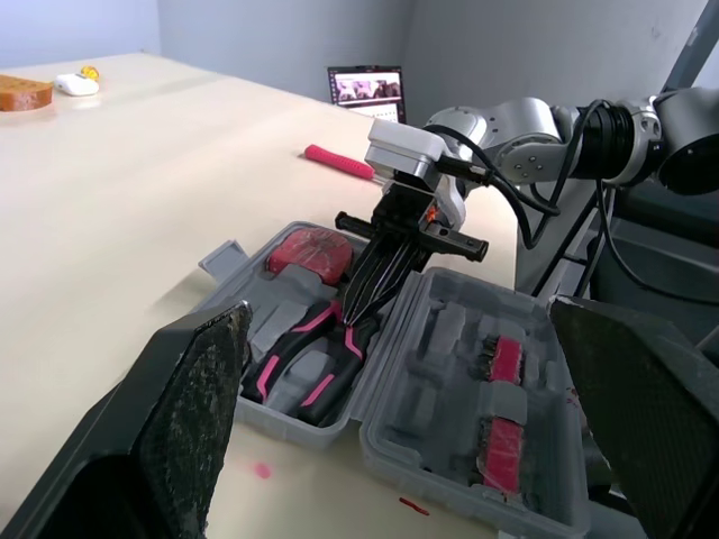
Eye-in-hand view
- In three-dimensional space, how far apart are pixel 497,437 and pixel 167,274? Tell me briefly.
- Around 25.3 cm.
- Say which is nearer to the lens: pixel 618,472 or pixel 586,519. Tell me briefly.
- Pixel 618,472.
- From the camera, how far is pixel 167,380? Tell me briefly.
- The camera is 6.3 cm from pixel 167,380.
- is pixel 297,398 closer than 40 cm to the camera
(yes/no)
- yes
- Let me know the depth of pixel 167,274. Tell me briefly.
- It's roughly 33.0 cm from the lens.
- Give me the range from the camera to pixel 497,437. Tell me briefly.
- The depth is 23.9 cm.
